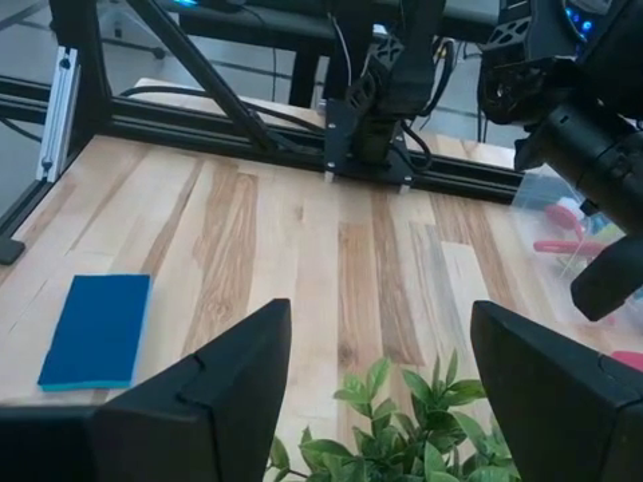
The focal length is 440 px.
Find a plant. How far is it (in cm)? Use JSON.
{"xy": [407, 453], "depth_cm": 22.7}
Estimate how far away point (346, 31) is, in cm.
88.8
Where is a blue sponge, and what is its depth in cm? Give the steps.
Pixel: (91, 356)
Edges: (57, 325), (139, 341)
Apparent size = sqrt((139 - 57)^2 + (341 - 325)^2) = 84 px
True size ≈ 6.7 cm
Distance from the camera = focal length * true size / apparent size = 440 * 6.7 / 84 = 35.1 cm
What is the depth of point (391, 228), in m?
0.556
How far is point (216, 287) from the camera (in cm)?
43.2
